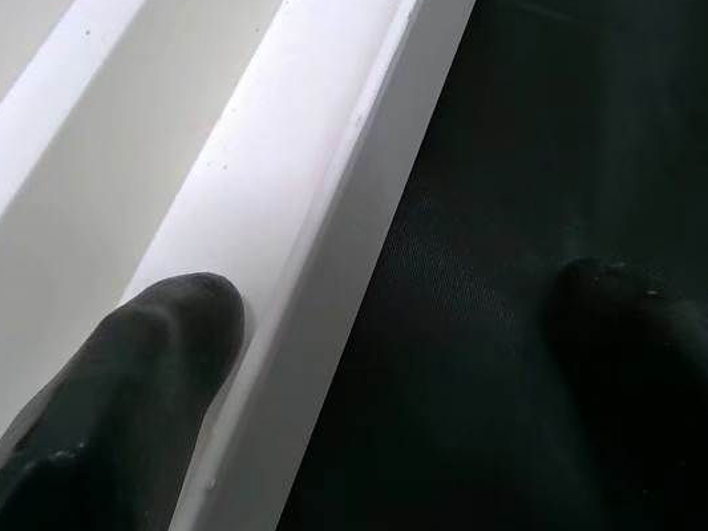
In this image, the depth of the spot at pixel (234,214) is roughly 0.12 metres.
The spot at pixel (265,44) and the spot at pixel (452,303) differ in depth, and the closer of them is the spot at pixel (452,303).
From the viewpoint of this photo, the spot at pixel (286,89) is 0.14 metres away.
The Euclidean distance from the spot at pixel (234,214) to the spot at pixel (452,303) measures 0.05 metres.
The camera sees the spot at pixel (535,375) at a depth of 0.10 metres.
